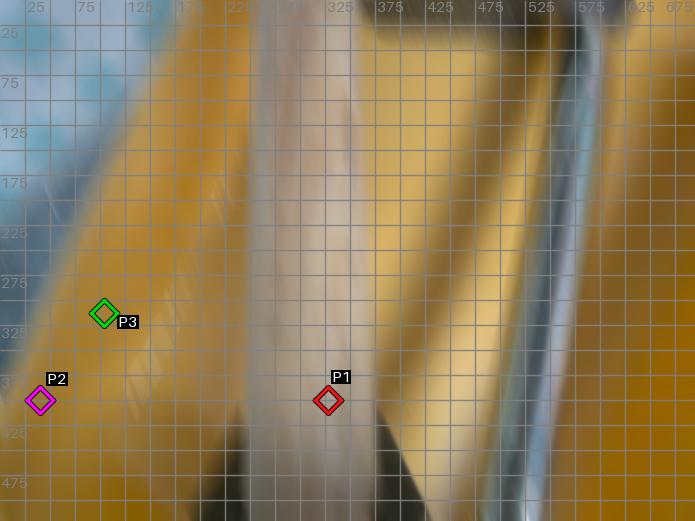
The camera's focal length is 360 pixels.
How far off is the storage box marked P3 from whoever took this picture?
0.165 m.
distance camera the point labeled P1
0.063 m.
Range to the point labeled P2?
0.151 m.
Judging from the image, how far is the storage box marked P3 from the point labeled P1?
0.153 m.
